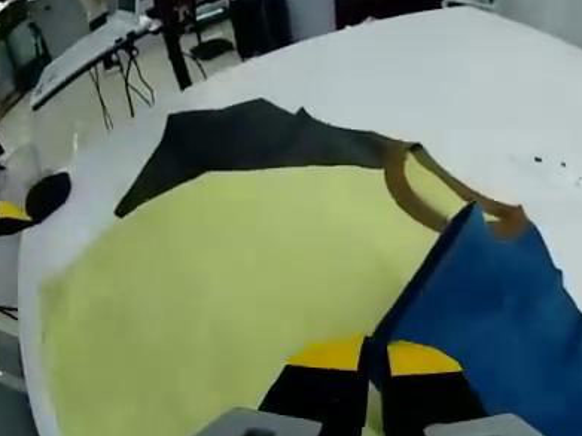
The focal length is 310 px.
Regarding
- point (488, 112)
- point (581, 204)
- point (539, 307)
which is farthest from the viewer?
point (488, 112)

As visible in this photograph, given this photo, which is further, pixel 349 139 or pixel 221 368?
pixel 349 139

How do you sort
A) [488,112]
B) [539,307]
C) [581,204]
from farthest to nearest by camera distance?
[488,112] → [581,204] → [539,307]

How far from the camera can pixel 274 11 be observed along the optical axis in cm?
202.1

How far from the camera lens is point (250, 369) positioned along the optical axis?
0.624ft

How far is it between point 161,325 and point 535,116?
471mm

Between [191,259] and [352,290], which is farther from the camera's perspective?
[191,259]

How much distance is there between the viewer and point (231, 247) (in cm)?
25.5

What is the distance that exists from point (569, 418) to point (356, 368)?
0.560 feet

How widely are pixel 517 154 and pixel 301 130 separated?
0.240 m

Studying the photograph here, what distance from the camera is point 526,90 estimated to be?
342mm

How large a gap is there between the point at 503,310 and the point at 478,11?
90.7 centimetres

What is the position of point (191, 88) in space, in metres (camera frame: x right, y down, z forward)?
(-0.182, -0.213, 0.492)

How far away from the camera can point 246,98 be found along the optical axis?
1.390 ft

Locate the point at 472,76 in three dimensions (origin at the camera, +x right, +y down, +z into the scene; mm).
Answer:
(265, -215, 381)

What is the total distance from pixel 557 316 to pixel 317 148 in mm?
267

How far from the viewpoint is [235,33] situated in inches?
88.98

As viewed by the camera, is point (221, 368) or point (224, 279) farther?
point (224, 279)

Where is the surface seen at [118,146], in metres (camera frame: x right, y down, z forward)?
(-0.267, -0.097, 0.416)

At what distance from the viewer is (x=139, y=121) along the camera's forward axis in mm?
453

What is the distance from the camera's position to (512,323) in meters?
0.163

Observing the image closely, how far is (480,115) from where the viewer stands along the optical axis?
0.316 m

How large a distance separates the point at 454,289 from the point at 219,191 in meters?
0.231
